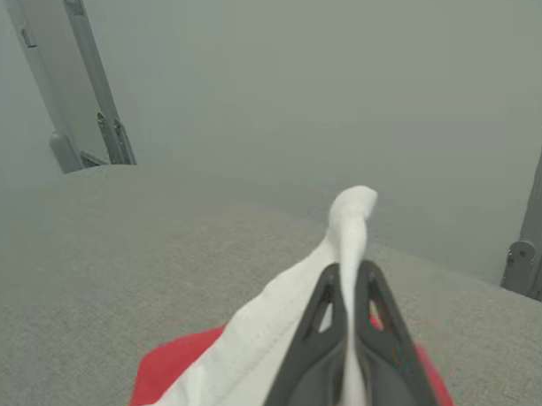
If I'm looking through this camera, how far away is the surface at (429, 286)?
roughly 34 centimetres
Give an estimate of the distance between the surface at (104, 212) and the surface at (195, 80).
roughly 47 centimetres
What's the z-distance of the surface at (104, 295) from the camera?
roughly 36 centimetres
